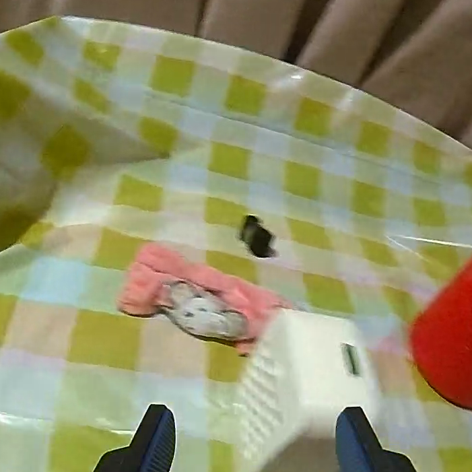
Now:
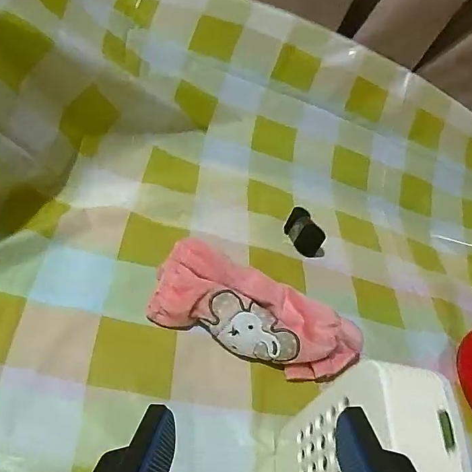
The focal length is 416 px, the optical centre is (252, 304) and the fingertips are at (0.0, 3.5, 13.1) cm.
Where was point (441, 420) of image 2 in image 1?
[343, 350]
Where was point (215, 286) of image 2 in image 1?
[171, 278]
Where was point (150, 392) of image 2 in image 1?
[120, 365]
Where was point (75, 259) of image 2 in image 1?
[57, 266]
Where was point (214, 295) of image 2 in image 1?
[171, 285]
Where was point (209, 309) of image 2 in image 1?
[167, 297]
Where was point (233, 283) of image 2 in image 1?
[187, 275]
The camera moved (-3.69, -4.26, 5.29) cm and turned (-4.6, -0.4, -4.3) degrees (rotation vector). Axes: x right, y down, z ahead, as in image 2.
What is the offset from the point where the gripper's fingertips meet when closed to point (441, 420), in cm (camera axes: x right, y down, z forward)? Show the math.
Match in image 1: (343, 350)
Lens distortion: too large to triangulate
Estimated depth ≈ 17.8 cm
Right of the camera ≈ 9.0 cm
Down from the camera ≈ 5.5 cm
Offset = (right, down, depth) − fingertips = (9.0, 5.5, 17.8) − (0.0, 3.5, 13.1) = (9.0, 2.0, 4.7) cm
Is that point where the fingertips would close? no
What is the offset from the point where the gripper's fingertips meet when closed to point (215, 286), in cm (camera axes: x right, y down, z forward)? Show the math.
Match in image 1: (171, 278)
Lens distortion: small
Without the rotation = (171, 278) rotated by (4.6, 0.4, 4.3) degrees = (177, 238)
Shift in y = 238 − 286 = -48 px
Pixels from centre = 238 − 304 = -66 px
Depth = (focal length × move down − pixels from centre × move ahead) ÷ shift = (416 × (-4.26) − (-66) × 5.29) ÷ (-48) = (-1772.16 − (-349.14)) ÷ (-48) = -1423.02 ÷ (-48) = 29.6 cm
Right of the camera = (x − centre x) × depth ÷ focal length = (215 − 252) × 29.6 ÷ 416 = -2.6 cm
Down from the camera = (y − centre y) × depth ÷ focal length = (286 − 304) × 29.6 ÷ 416 = -1.3 cm
Offset = (right, down, depth) − fingertips = (-2.6, -1.3, 29.6) − (0.0, 3.5, 13.1) = (-2.6, -4.8, 16.5) cm
Is that point where the fingertips would close? no
